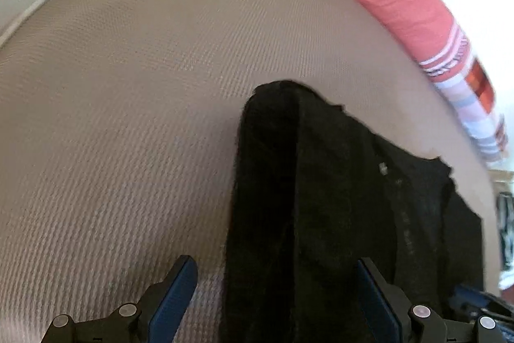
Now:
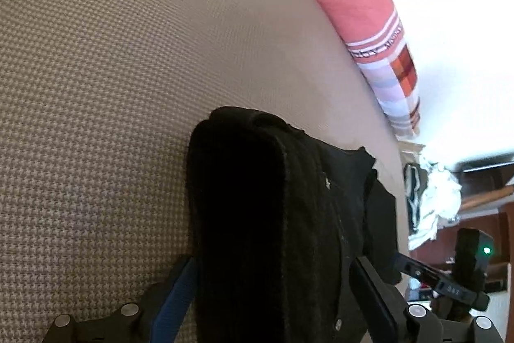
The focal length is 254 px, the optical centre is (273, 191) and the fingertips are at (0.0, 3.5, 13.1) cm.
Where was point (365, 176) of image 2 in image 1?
[442, 186]
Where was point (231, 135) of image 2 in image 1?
[270, 108]
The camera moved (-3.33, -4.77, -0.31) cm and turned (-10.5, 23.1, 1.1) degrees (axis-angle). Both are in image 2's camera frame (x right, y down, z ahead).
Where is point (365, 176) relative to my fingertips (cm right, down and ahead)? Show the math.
In image 1: (442, 186)
Lens distortion: too large to triangulate
Estimated depth ≈ 34.3 cm
Right of the camera ≈ 13.1 cm
Down from the camera ≈ -2.1 cm
Offset = (right, down, depth) - fingertips = (13.1, -2.1, 34.3) - (0.0, 3.5, 13.1) = (13.1, -5.6, 21.2) cm
Between the fingers? no
